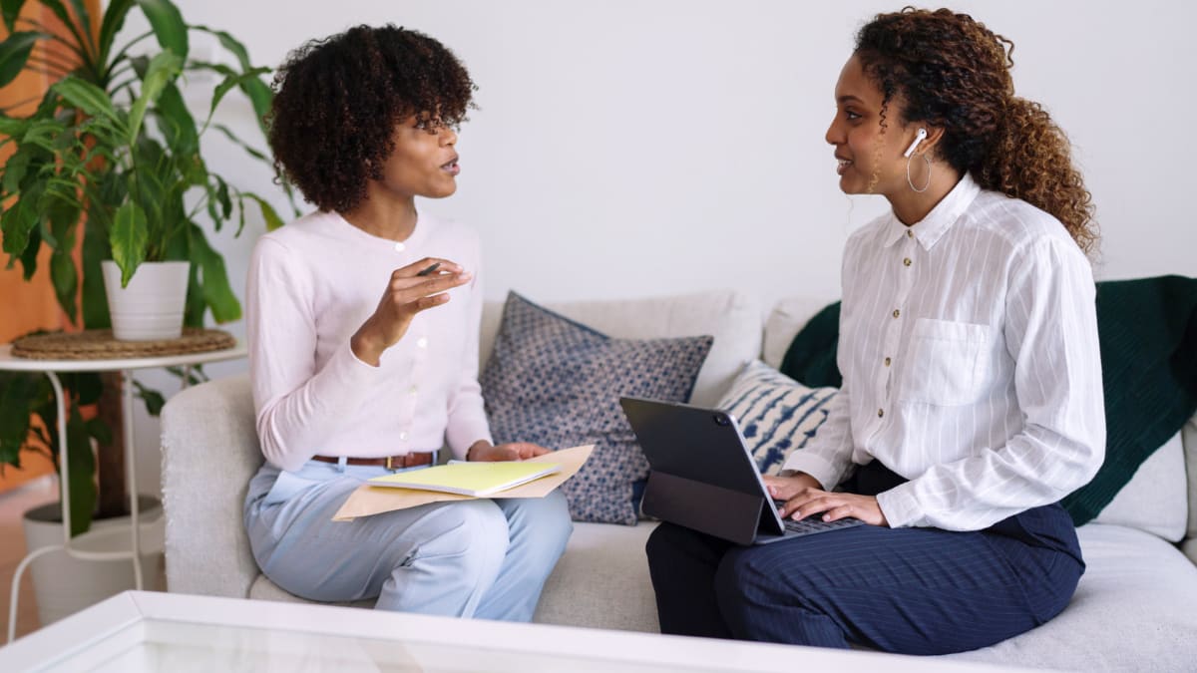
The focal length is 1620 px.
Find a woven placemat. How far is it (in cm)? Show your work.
Location: (118, 346)
Endpoints: (12, 349), (234, 341)
Apparent size = √((234 − 12)² + (349 − 341)²) = 222 px
Physical size ≈ 34.6 cm
Depth = focal length × physical size ÷ apparent size = 1620 × 34.6 ÷ 222 = 252.5 cm
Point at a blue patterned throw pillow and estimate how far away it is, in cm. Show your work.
Location: (582, 398)
Endpoints: (503, 323), (646, 463)
Apparent size = √((646 − 503)² + (463 − 323)²) = 200 px
Physical size ≈ 30.8 cm
Depth = focal length × physical size ÷ apparent size = 1620 × 30.8 ÷ 200 = 249.5 cm
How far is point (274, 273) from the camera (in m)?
2.149
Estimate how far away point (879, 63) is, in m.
1.967
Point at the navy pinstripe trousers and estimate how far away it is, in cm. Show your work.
Location: (869, 583)
Endpoints: (657, 590), (1081, 572)
Apparent size = √((1081 − 657)² + (590 − 572)²) = 424 px
Physical size ≈ 49.2 cm
Depth = focal length × physical size ÷ apparent size = 1620 × 49.2 ÷ 424 = 188.0 cm
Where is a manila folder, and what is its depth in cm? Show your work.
Location: (419, 498)
Endpoints: (333, 516), (589, 457)
Apparent size = √((589 − 333)² + (516 − 457)²) = 263 px
Physical size ≈ 32.6 cm
Depth = focal length × physical size ÷ apparent size = 1620 × 32.6 ÷ 263 = 200.8 cm
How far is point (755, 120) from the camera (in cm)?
272.4
